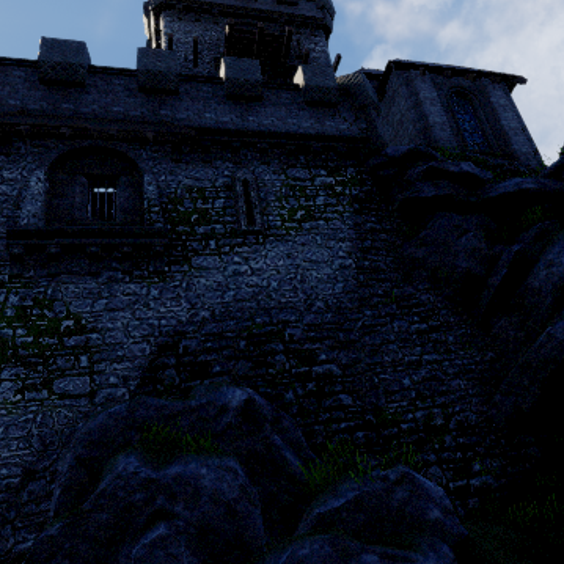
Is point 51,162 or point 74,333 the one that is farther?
point 51,162

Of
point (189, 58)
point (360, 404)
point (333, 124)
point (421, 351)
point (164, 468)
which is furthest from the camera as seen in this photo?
point (189, 58)

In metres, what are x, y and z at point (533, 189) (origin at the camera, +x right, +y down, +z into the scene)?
(8.92, -3.31, 16.64)

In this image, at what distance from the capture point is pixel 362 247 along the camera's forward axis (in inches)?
679

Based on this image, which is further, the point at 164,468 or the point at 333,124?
the point at 333,124

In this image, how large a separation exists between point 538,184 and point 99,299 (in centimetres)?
1461

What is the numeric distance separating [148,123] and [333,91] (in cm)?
716

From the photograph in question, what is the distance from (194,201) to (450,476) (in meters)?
11.5

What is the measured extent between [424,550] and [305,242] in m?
11.0

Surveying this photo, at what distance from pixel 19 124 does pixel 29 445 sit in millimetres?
9256

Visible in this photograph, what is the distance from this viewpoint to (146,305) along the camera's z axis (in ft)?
49.7

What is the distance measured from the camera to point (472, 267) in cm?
1596

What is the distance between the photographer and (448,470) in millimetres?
12664

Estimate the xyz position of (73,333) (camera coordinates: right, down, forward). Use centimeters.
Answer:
(-542, 137, 1444)

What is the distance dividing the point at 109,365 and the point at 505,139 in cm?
1847

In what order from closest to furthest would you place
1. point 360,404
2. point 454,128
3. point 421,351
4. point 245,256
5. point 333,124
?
1. point 360,404
2. point 421,351
3. point 245,256
4. point 333,124
5. point 454,128

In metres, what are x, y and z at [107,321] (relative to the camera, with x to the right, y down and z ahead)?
(-4.65, 1.07, 14.75)

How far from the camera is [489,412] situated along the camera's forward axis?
1387 cm

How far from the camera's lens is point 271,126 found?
18996mm

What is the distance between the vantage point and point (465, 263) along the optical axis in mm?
16012

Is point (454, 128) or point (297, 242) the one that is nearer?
point (297, 242)

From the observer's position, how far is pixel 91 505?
9318 millimetres

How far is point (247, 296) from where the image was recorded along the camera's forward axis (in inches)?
620
